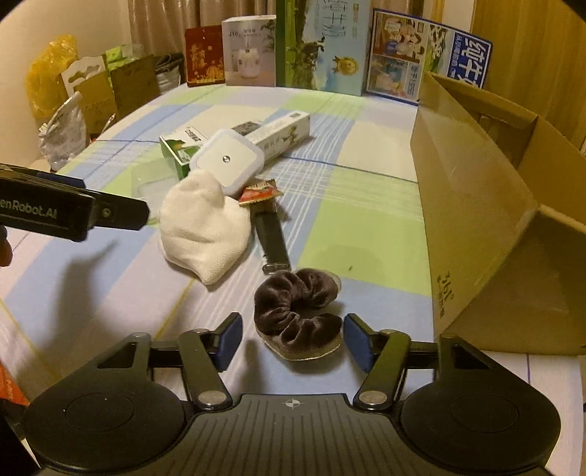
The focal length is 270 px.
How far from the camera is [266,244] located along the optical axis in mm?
231

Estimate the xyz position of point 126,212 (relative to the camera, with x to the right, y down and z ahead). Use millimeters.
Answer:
(-98, -24, 140)

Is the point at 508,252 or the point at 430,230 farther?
the point at 430,230

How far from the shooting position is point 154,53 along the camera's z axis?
1352 mm

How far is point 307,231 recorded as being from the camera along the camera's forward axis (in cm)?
25.6

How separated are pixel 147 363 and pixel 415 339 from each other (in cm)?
17.8

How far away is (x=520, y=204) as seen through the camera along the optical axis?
0.304 ft

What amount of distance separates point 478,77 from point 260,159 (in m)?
0.56

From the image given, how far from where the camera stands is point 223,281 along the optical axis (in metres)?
0.22

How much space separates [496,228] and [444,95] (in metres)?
0.18

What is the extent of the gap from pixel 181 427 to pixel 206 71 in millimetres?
763

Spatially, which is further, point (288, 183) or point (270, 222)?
point (288, 183)

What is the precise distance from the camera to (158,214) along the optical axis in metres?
0.27

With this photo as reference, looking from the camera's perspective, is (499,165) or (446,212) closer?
(499,165)

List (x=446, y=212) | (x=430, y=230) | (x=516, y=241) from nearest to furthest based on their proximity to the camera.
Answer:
(x=516, y=241), (x=446, y=212), (x=430, y=230)

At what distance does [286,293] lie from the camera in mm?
148

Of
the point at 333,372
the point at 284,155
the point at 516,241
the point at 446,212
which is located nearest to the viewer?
the point at 516,241

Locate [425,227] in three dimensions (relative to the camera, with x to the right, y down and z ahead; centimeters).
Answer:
(13.7, -2.6, 25.7)

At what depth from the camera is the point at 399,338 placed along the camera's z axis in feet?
0.29

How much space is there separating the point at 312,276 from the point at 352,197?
0.541 ft

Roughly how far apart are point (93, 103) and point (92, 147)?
82.8 centimetres

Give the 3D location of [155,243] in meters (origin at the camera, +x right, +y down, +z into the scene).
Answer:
(-0.132, -0.010, 0.243)

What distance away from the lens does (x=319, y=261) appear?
23.2cm
